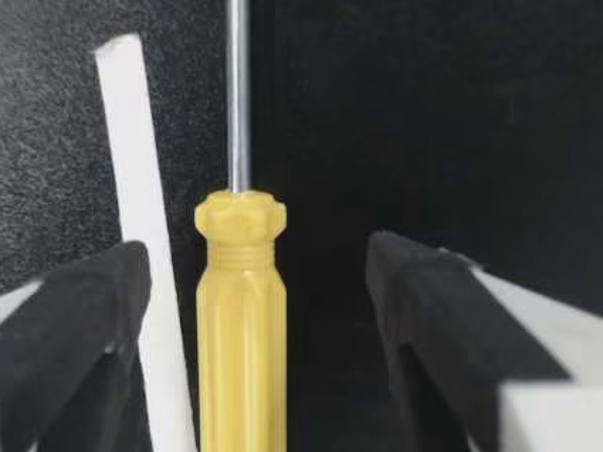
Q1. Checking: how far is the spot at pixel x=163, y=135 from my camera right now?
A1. Somewhere near 0.182 m.

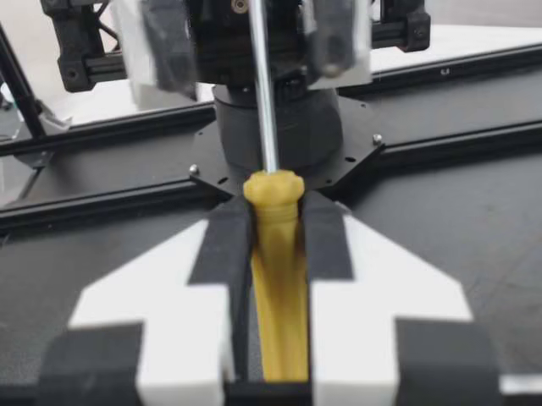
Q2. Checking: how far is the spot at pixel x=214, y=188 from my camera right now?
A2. Somewhere near 0.544 m.

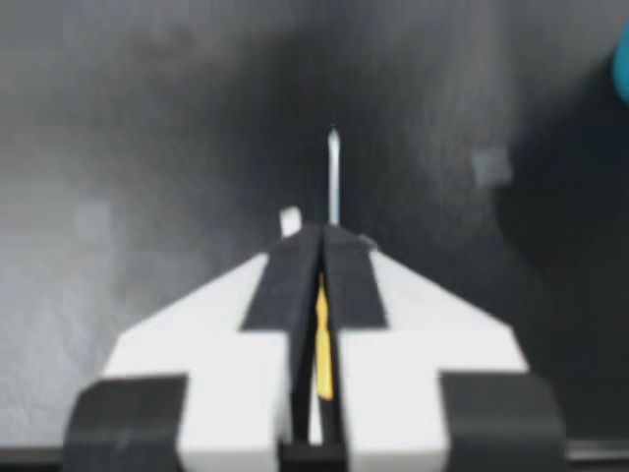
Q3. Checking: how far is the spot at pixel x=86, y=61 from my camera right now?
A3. Somewhere near 0.375 m.

